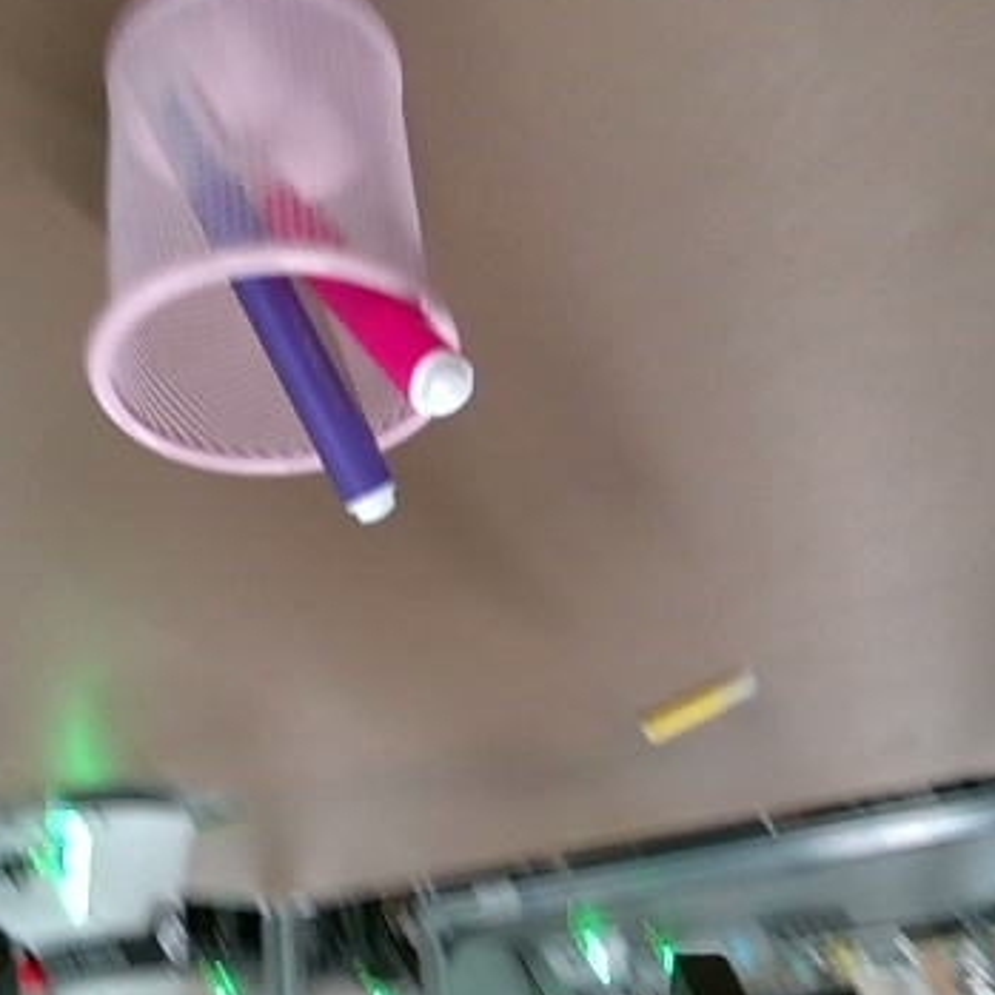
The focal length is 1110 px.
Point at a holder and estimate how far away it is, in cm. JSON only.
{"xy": [252, 240], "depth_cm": 23.0}
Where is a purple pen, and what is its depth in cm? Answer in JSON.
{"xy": [280, 334], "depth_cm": 25.7}
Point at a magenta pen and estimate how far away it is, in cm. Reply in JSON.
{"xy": [377, 334], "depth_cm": 25.2}
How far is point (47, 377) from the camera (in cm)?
41.9
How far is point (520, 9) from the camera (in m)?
0.30
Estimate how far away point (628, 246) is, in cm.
38.9
